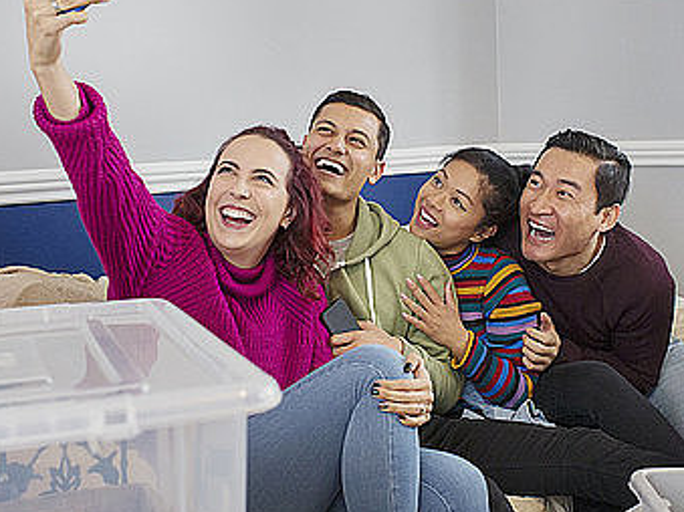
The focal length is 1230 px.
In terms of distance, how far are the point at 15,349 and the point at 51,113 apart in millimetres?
842

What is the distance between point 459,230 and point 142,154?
0.85 m

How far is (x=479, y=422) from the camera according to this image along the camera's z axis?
7.16 ft

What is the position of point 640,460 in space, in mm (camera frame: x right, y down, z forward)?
(493, 338, 2030)

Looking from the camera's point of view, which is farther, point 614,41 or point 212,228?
point 614,41

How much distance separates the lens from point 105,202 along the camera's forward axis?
1798 millimetres

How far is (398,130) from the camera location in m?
3.25

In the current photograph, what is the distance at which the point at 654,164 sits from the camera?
3.23 meters

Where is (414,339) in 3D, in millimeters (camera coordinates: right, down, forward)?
(132, 152, 2229)

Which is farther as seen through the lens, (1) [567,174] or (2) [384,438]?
(1) [567,174]

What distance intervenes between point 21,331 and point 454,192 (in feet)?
4.64

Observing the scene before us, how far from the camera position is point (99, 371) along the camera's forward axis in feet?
2.90

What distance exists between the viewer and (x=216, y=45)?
2.91 meters

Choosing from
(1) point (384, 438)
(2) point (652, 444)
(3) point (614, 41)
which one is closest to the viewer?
(1) point (384, 438)

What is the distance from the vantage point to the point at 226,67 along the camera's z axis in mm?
2926

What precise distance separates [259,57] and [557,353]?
113 centimetres

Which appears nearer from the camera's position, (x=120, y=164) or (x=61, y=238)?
(x=120, y=164)

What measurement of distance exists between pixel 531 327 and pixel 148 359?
1.44 metres

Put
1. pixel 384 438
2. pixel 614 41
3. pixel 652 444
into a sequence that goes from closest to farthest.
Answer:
pixel 384 438 → pixel 652 444 → pixel 614 41

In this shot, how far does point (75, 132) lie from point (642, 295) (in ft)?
3.73

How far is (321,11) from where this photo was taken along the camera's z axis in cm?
308

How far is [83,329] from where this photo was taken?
1.04m

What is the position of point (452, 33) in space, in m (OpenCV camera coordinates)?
(0.30, -0.61, 3.33)
